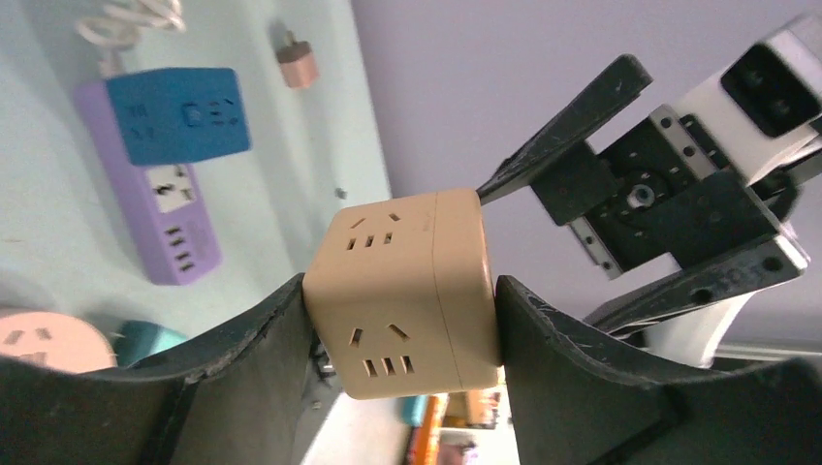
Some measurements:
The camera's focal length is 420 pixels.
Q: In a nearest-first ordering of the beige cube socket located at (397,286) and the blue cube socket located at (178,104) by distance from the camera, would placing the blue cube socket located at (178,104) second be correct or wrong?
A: Correct.
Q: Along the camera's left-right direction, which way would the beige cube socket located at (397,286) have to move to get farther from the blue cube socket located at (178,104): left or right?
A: Right.
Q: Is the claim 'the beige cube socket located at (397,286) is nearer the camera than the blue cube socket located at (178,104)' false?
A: No.
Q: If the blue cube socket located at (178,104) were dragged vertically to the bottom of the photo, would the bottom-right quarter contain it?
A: No.
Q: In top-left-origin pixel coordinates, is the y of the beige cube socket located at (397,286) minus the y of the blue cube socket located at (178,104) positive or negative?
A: Positive.
